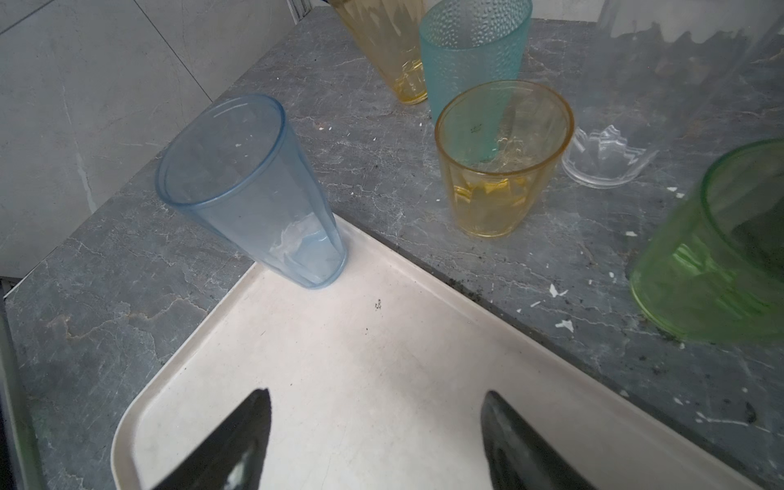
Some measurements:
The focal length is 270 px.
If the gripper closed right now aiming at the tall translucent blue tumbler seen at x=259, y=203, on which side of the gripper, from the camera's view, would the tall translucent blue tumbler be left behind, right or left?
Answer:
Left.
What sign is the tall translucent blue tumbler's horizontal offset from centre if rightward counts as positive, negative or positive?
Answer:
Negative.
